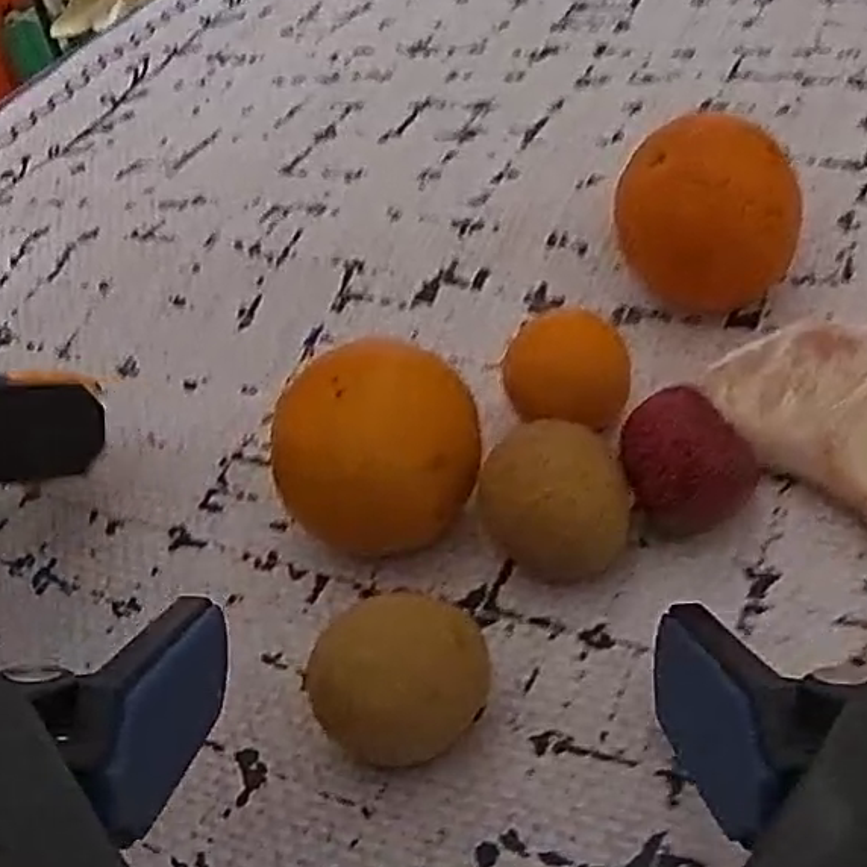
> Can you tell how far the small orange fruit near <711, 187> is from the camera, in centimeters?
It's 21.9cm away.
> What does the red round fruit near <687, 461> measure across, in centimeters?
Around 1.9cm across.
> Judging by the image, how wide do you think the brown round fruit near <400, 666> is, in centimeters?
2.8cm, roughly.
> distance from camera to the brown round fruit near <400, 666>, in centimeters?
16.0cm.
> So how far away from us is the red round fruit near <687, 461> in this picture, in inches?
The camera is 7.2in from the red round fruit near <687, 461>.
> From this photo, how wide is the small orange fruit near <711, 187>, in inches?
I'd put it at 1.5in.
